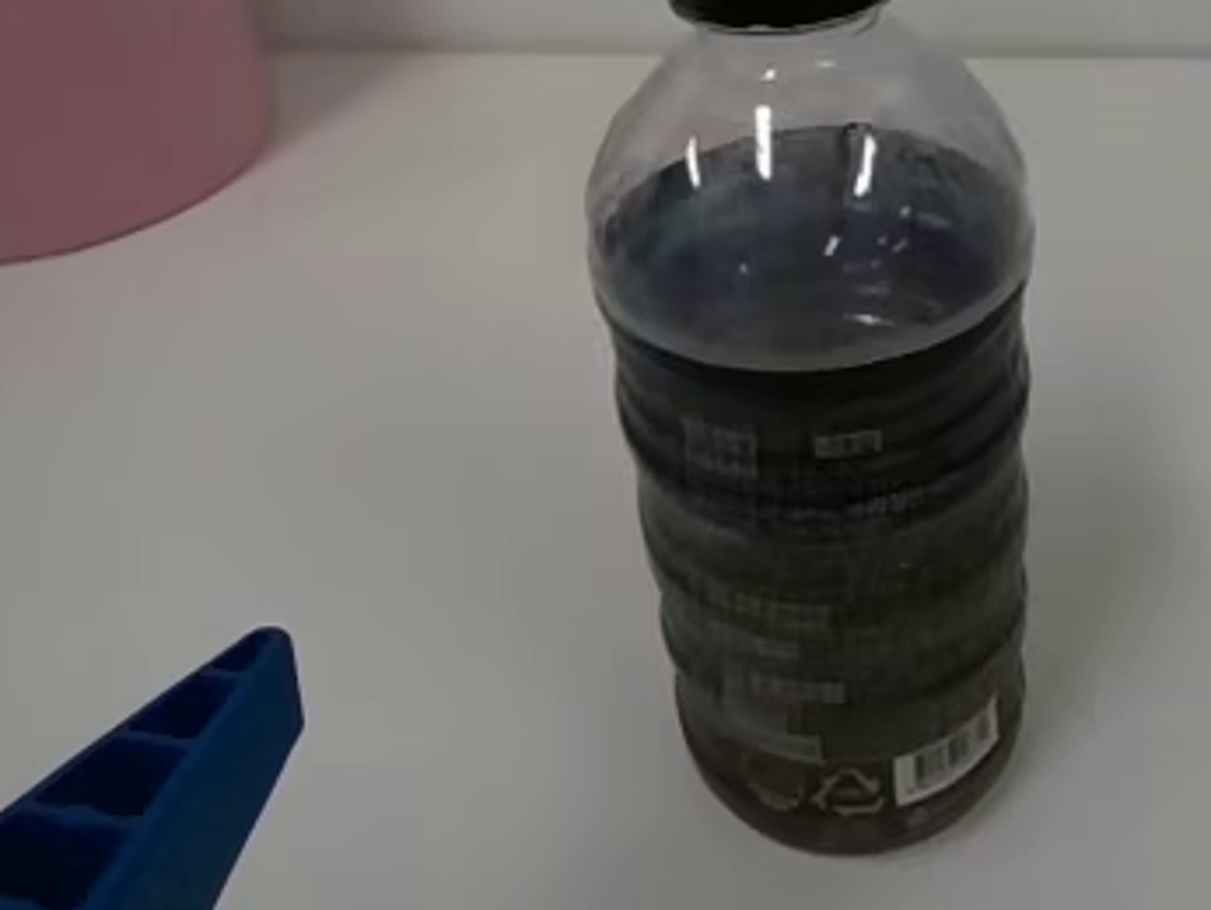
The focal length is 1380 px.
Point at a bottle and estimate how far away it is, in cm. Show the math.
Position in the image: (813, 267)
Edge pixels: (610, 329), (1020, 329)
Size in pixels = 1020 − 610 = 410 px
True size ≈ 6.2 cm
Depth = focal length × true size ÷ size in pixels = 1380 × 6.2 ÷ 410 = 20.9 cm
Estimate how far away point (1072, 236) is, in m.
0.42
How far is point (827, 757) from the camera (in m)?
0.24
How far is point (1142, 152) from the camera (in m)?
0.46
